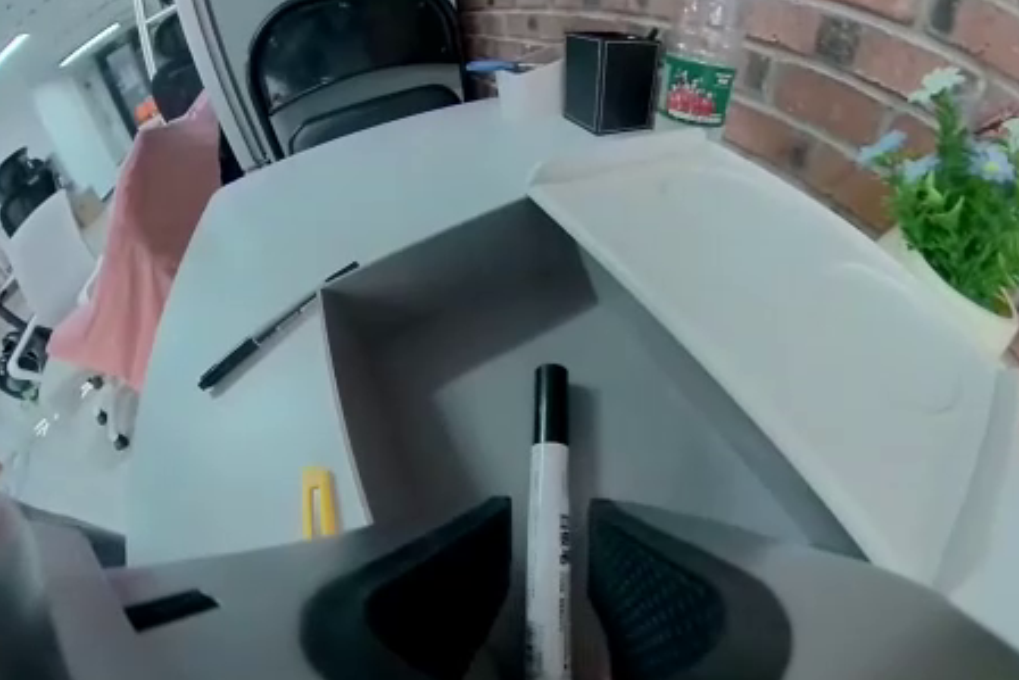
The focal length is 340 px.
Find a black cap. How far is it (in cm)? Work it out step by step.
Pixel: (549, 385)
Edges: (550, 365), (550, 442)
Span in pixels = 442 − 365 = 77 px
Real span ≈ 3.5 cm
Distance from the camera = focal length × real span ÷ span in pixels = 340 × 3.5 ÷ 77 = 15.5 cm
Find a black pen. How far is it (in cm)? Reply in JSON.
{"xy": [276, 326], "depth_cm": 20.2}
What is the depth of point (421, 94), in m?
0.641
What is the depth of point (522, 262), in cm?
19.4
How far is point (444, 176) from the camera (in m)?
0.336
